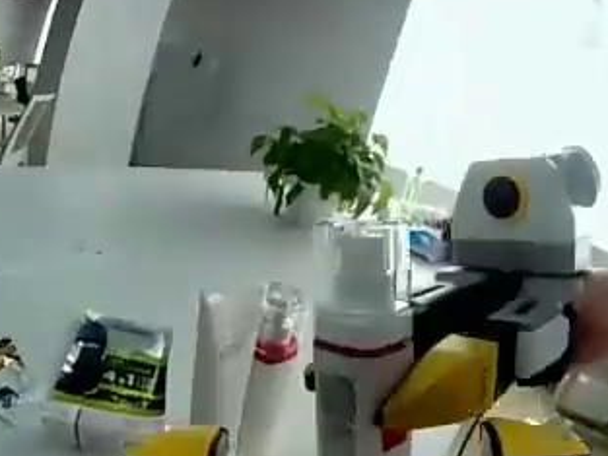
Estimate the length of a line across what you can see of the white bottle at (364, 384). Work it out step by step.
Real size: about 2.8 cm
Edges: (315, 384), (397, 384)
Size in the image = 397 - 315 = 82 px
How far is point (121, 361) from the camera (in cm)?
38.1
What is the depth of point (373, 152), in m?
1.143
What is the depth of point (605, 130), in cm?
198.8
